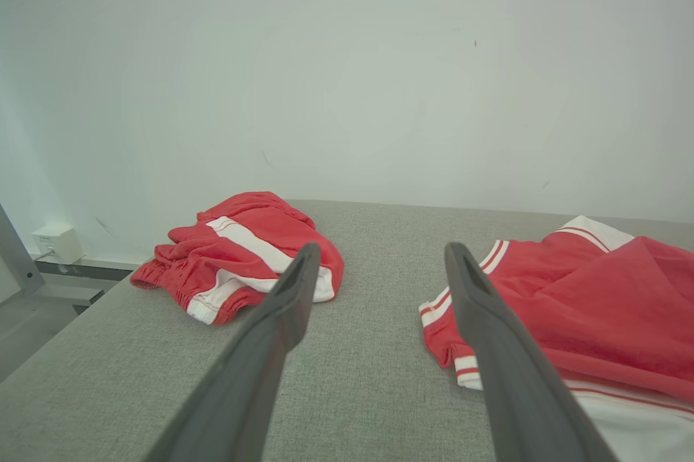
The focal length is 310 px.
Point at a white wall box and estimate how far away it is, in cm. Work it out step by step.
Pixel: (56, 242)
Opposite edges: (49, 224), (67, 264)
Size in the image = √((67 − 49)² + (264 − 224)²) = 44 px
True size ≈ 11.2 cm
Depth = focal length × true size ÷ size in the image = 310 × 11.2 ÷ 44 = 78.9 cm
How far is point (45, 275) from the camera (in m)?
0.764
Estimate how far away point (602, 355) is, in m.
0.215
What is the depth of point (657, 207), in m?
0.624
